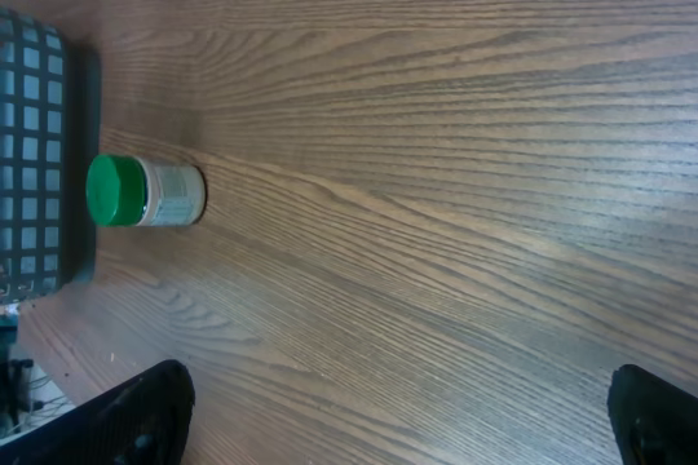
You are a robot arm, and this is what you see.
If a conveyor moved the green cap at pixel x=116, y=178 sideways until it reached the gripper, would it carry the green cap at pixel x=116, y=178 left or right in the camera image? right
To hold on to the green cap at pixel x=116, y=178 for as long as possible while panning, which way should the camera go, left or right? left
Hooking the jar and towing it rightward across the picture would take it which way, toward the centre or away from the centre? toward the centre
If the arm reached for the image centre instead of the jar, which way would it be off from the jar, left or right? right
